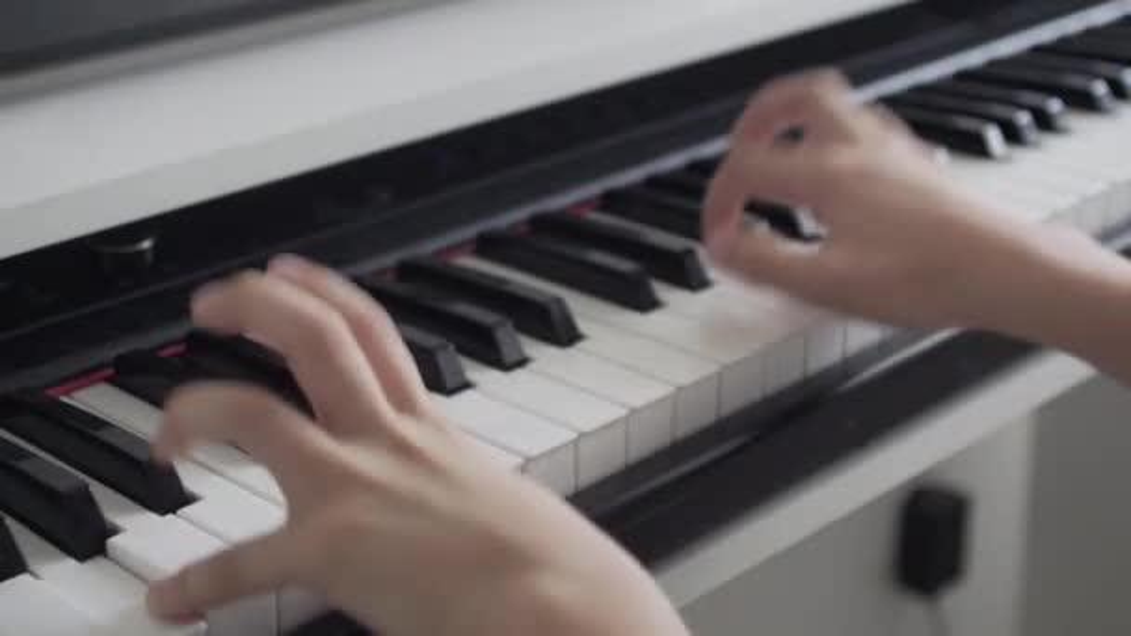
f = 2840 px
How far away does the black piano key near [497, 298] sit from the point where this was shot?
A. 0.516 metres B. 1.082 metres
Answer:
B. 1.082 metres
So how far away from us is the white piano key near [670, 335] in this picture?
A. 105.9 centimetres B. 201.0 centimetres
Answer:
A. 105.9 centimetres
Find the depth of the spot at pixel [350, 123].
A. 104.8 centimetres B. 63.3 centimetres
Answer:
A. 104.8 centimetres
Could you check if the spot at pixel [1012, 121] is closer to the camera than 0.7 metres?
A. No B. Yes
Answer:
A. No
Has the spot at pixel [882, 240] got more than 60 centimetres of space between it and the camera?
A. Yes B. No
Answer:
A. Yes
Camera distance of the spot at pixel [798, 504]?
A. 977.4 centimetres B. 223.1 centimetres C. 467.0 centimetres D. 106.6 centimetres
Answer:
D. 106.6 centimetres
